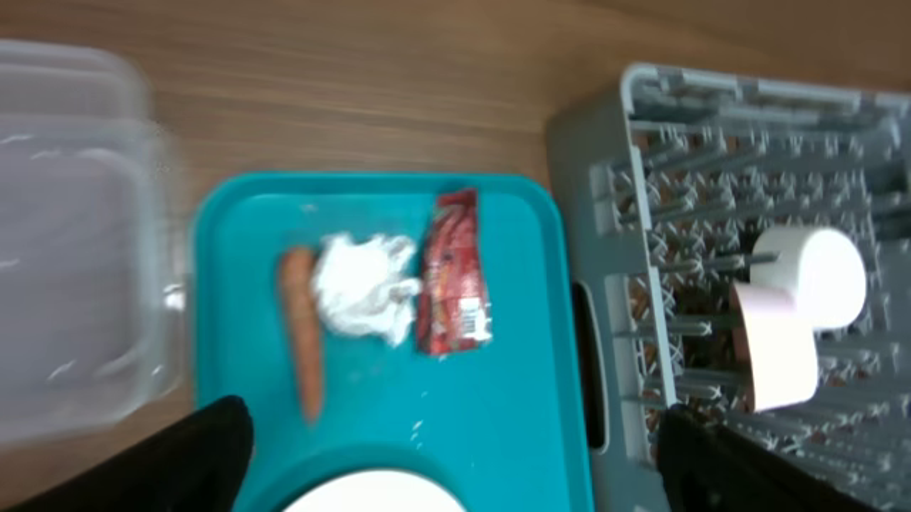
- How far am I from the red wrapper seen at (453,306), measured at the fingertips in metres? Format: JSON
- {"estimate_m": 0.28}
